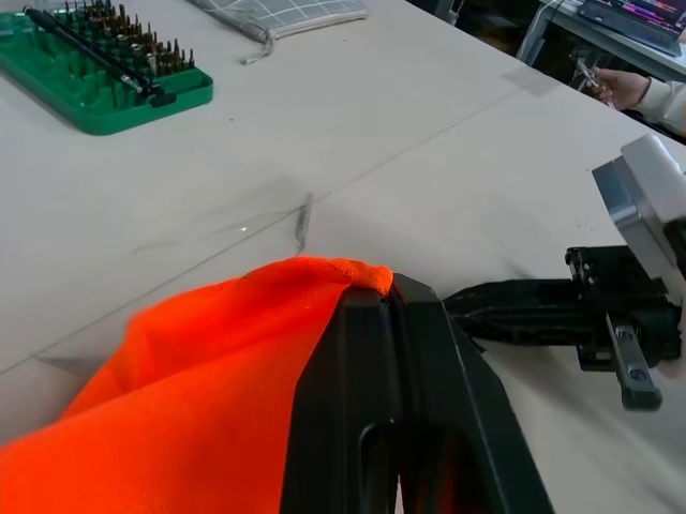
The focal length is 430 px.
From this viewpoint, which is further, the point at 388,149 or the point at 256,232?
the point at 388,149

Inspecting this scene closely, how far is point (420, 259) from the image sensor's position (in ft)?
0.866

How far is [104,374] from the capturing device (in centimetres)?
15.7

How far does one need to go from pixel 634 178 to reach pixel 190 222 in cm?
21.6

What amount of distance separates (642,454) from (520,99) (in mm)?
410

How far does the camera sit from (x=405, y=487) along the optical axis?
0.062 metres

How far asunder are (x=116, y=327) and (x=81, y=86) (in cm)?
19.4

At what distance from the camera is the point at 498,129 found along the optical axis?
42.1 centimetres

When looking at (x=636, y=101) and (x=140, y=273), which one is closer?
(x=140, y=273)

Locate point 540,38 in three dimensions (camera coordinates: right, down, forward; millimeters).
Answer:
(590, -657, 1246)

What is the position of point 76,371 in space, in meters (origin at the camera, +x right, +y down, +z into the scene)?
(-0.109, 0.047, 0.171)

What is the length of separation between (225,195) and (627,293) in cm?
22.1

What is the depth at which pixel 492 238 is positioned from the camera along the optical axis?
0.294 meters

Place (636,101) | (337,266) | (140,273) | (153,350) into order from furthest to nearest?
(636,101), (140,273), (153,350), (337,266)

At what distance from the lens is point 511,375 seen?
218 millimetres

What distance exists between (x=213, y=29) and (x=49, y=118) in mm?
209

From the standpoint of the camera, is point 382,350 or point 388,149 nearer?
point 382,350

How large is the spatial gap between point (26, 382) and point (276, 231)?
0.139m

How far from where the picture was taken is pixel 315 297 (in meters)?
0.108

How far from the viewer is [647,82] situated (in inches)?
35.66

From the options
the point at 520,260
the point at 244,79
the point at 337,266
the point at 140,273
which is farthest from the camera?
the point at 244,79

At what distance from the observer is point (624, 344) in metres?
0.171

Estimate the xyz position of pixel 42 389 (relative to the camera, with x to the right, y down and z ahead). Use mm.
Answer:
(-118, 52, 164)
